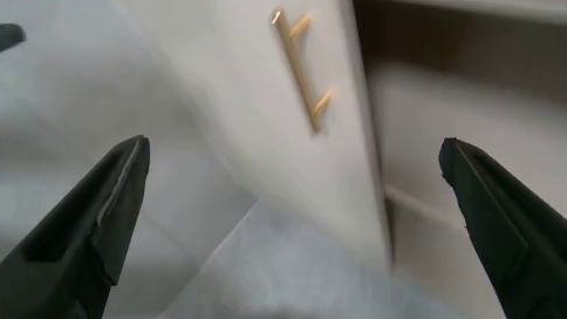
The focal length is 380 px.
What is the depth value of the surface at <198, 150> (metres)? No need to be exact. 0.83 metres, roughly.
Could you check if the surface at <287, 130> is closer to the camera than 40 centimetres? No.
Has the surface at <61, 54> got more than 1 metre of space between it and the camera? No.
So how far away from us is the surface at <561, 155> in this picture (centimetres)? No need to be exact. 47 centimetres or so.
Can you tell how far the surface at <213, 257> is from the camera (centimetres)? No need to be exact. About 100 centimetres from the camera.
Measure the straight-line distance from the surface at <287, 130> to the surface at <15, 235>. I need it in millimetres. About 487 millimetres, straight-line.
